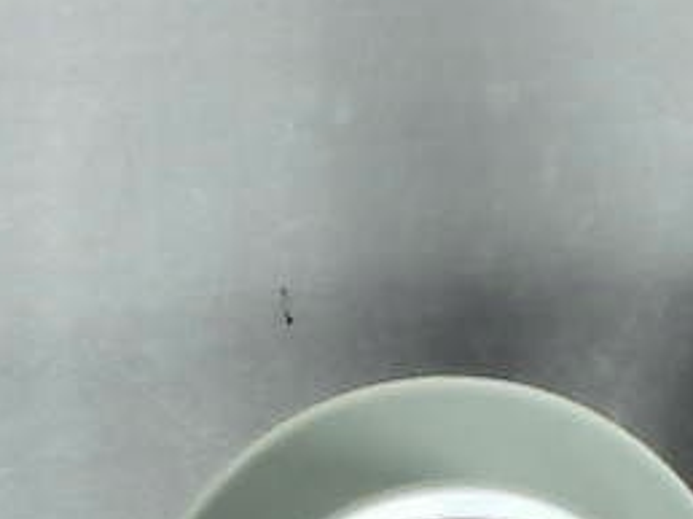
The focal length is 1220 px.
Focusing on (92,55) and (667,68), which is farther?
(92,55)

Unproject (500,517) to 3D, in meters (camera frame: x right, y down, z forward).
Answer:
(0.014, 0.023, 0.106)

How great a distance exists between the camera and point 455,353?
1.521ft

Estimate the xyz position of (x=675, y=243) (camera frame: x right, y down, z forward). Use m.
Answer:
(0.129, -0.007, 0.470)

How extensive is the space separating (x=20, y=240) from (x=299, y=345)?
0.394ft

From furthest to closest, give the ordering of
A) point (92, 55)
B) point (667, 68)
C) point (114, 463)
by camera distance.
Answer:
point (92, 55) > point (667, 68) > point (114, 463)

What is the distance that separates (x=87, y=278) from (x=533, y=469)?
39.3cm

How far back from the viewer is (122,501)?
1.500 feet

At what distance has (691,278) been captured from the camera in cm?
46.4

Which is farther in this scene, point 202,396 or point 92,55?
point 92,55

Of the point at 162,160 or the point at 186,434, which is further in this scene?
the point at 162,160

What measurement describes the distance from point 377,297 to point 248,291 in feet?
0.165

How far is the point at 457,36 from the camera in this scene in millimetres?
515

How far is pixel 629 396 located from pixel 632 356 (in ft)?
0.053

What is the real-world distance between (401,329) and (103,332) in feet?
0.377

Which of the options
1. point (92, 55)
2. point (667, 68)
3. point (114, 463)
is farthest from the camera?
point (92, 55)

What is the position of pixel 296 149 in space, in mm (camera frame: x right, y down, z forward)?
(-20, -44, 503)

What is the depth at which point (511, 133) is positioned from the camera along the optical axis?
49.5cm

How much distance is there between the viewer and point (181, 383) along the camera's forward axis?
1.548ft

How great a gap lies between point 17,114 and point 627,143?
0.815 feet

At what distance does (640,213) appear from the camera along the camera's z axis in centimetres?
47.6

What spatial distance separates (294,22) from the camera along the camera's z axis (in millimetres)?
526

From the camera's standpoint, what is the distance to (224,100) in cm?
51.5
